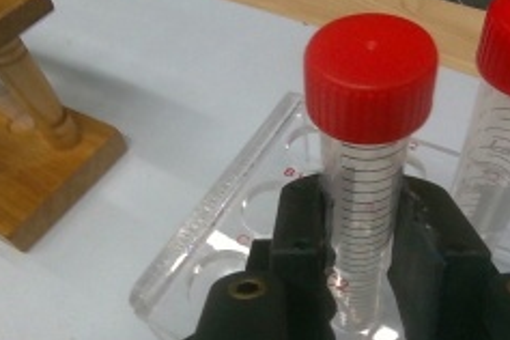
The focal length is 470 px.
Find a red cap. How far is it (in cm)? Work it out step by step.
Location: (373, 52)
Edge pixels: (371, 13), (371, 143)
Span in the image = 143 - 13 = 130 px
True span ≈ 1.7 cm
Depth = focal length · true span / span in the image = 470 · 1.7 / 130 = 6.1 cm
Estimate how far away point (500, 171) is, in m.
0.095
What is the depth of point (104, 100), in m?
0.258
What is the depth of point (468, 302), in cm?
7.4
